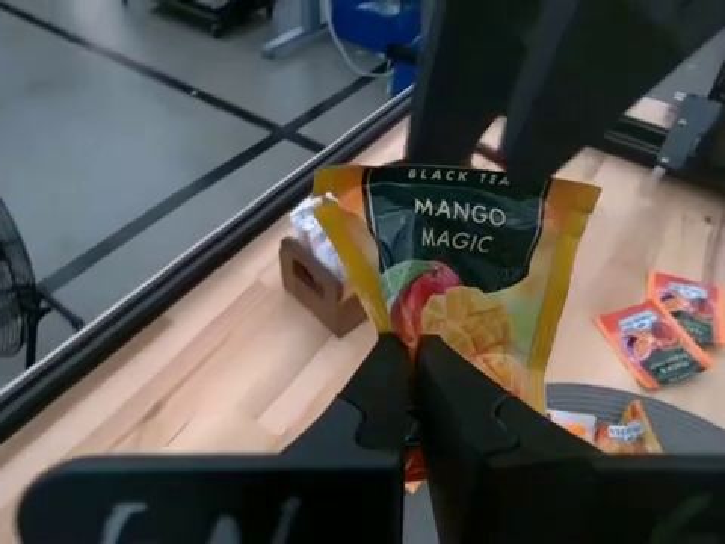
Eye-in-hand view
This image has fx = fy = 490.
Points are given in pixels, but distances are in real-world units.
distance point (x=691, y=168) to point (x=379, y=53) ... 97.1 in
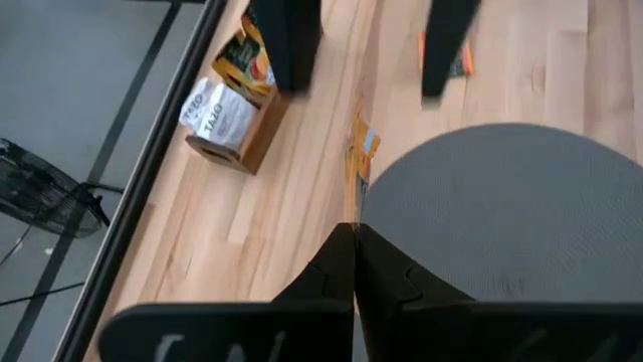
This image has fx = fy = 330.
distance point (x=572, y=75) to point (x=88, y=310) ... 25.7 in
